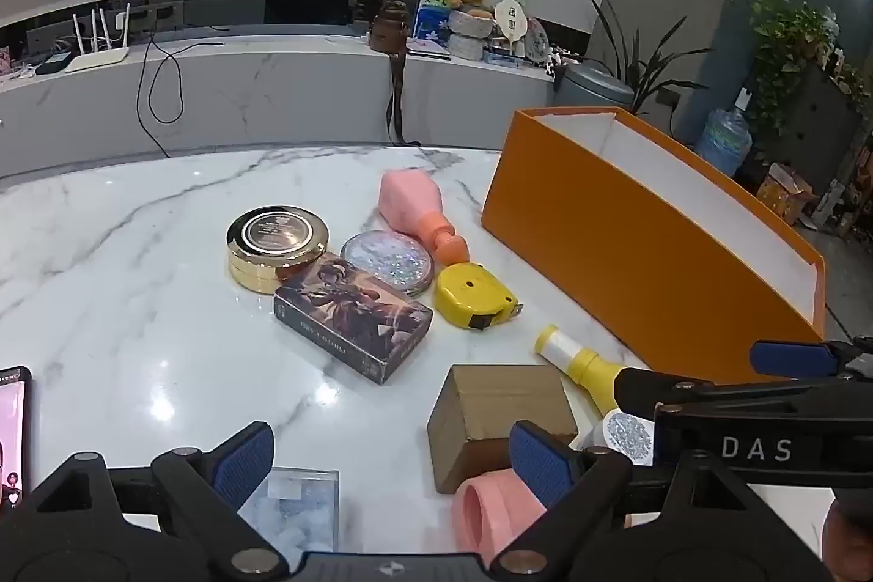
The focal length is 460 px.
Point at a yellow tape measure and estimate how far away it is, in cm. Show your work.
Position in the image: (475, 297)
Edges: (440, 270), (498, 323)
Apparent size = sqrt((498 - 440)^2 + (323 - 270)^2) = 79 px
True size ≈ 5.4 cm
Distance from the camera = focal length * true size / apparent size = 460 * 5.4 / 79 = 31.4 cm
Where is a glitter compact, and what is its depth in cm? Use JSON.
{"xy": [387, 263], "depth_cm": 32.5}
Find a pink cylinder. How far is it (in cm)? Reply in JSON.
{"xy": [490, 514], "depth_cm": 17.0}
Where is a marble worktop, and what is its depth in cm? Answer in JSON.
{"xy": [102, 279], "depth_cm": 29.4}
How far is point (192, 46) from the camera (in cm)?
112.9
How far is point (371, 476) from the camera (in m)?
0.227
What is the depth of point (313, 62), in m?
1.173
